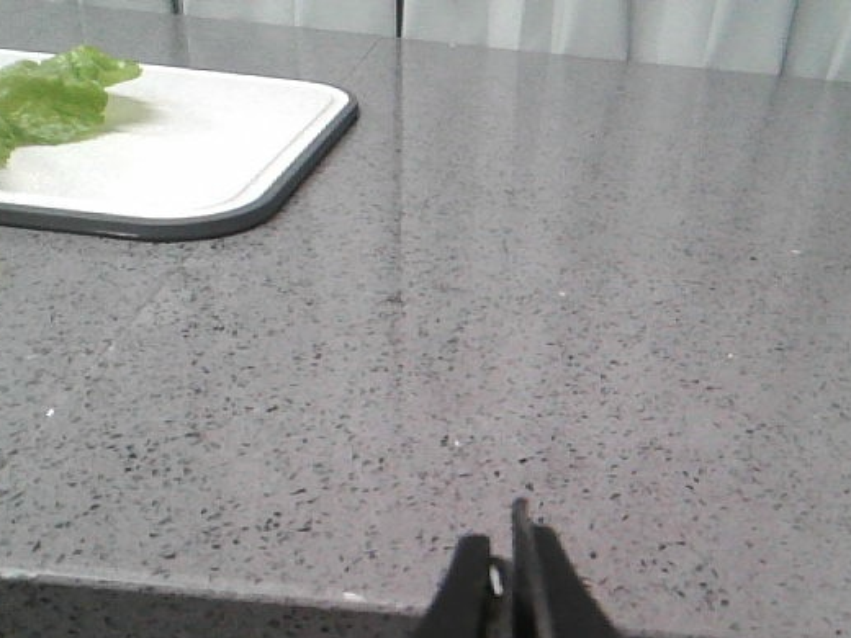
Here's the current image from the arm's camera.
- Figure out the distance from the fingertips to the white cutting board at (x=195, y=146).
[A] 56 cm
[B] 36 cm
[C] 23 cm
- [B] 36 cm
- How far is the lettuce at (x=49, y=102) laterally from where the fingertips are?
[A] right by 22 cm
[B] left by 22 cm
- [B] left by 22 cm
- Camera frame question: should the TCP go up or down to point at the lettuce at (x=49, y=102)?
[A] up
[B] down
- [A] up
- tcp to the lettuce at (x=49, y=102) along the approach axis, how far
[A] 32 cm
[B] 48 cm
- [A] 32 cm
